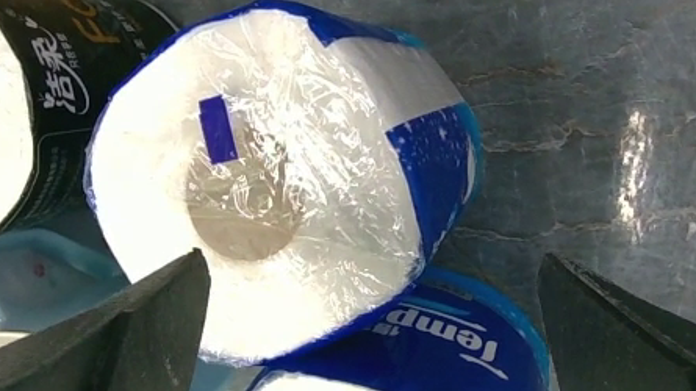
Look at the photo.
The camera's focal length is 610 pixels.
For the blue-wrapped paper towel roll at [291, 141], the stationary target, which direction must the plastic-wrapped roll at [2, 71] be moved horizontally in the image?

Right.

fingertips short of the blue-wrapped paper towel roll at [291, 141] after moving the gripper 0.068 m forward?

No.

